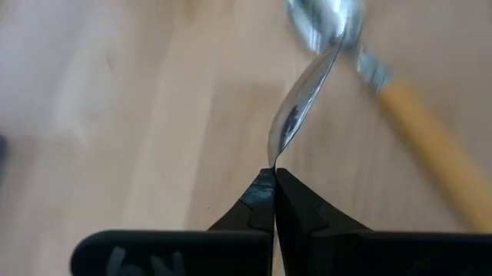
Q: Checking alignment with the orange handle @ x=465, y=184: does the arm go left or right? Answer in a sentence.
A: For alignment with the orange handle @ x=465, y=184, the direction of travel is right.
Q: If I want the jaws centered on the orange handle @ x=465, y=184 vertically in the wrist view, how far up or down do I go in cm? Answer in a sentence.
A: The gripper-frame vertical offset from the gripper line to the orange handle @ x=465, y=184 comes out to 0.1 centimetres down.
